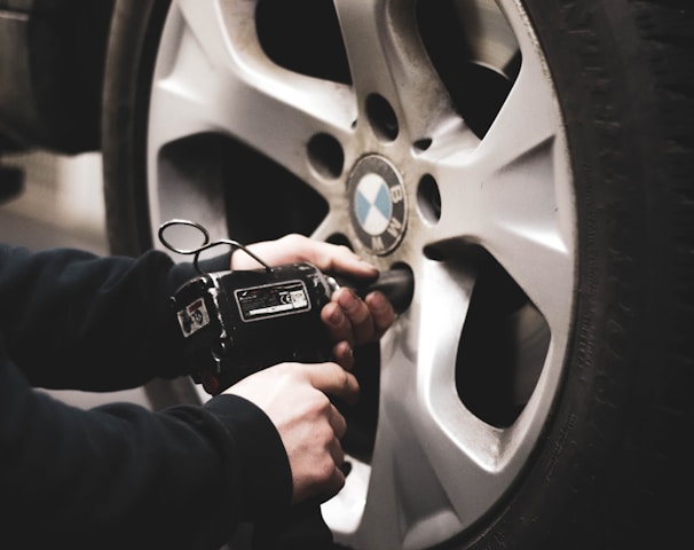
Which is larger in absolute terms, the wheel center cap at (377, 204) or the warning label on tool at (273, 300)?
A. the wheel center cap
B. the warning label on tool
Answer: A. the wheel center cap
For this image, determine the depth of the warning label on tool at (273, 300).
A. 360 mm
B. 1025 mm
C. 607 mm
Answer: B. 1025 mm
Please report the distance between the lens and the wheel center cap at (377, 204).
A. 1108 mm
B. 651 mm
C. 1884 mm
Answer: A. 1108 mm
